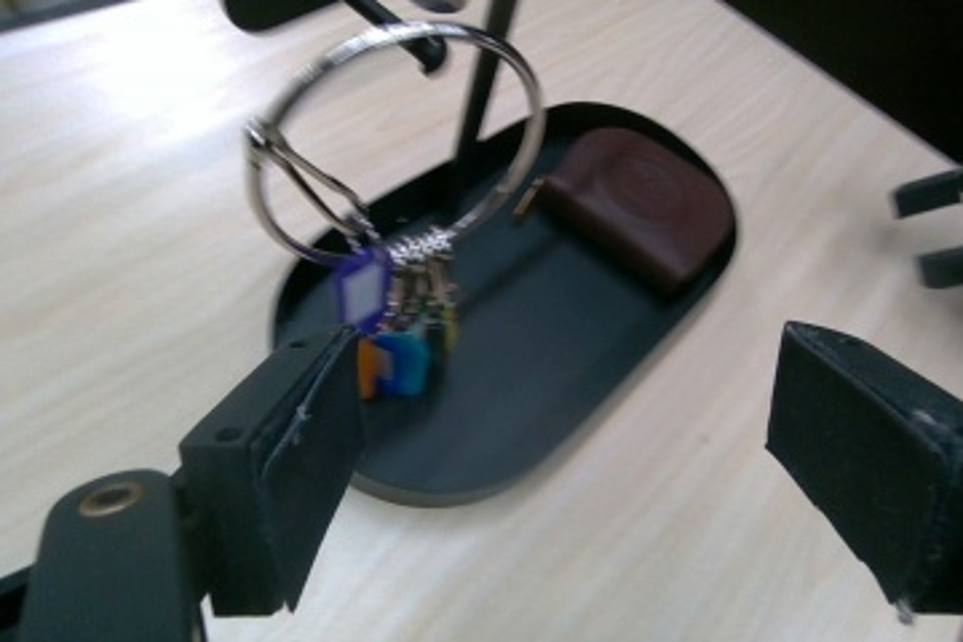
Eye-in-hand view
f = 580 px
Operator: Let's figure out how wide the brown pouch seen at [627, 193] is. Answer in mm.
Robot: 105 millimeters
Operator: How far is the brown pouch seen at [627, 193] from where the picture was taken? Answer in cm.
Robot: 34.3 centimeters
